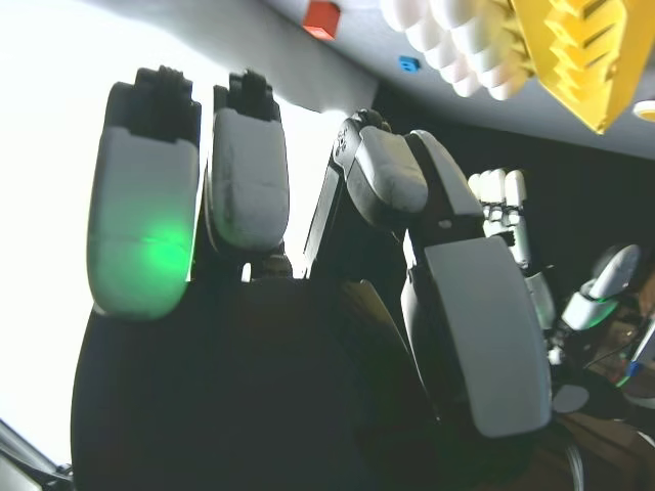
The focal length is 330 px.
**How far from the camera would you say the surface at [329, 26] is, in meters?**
0.404

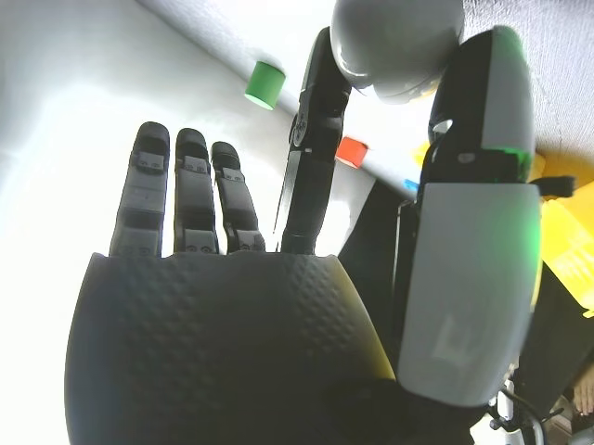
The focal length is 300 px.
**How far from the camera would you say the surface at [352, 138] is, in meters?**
0.424

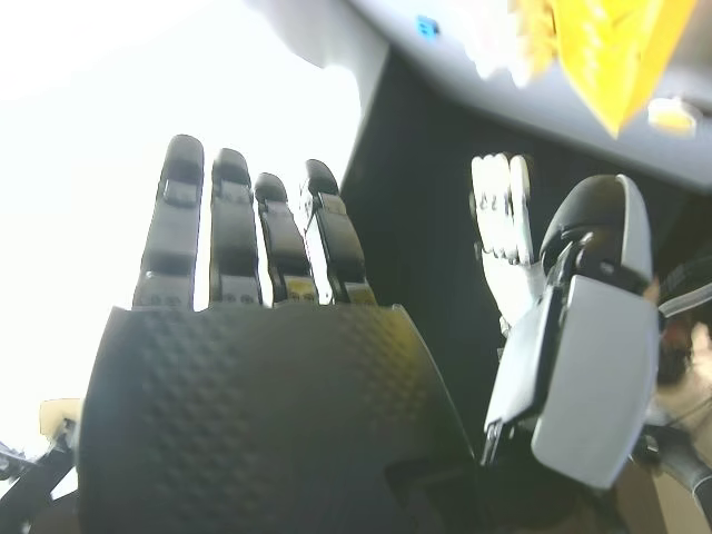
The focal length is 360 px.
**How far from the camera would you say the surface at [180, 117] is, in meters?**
0.438

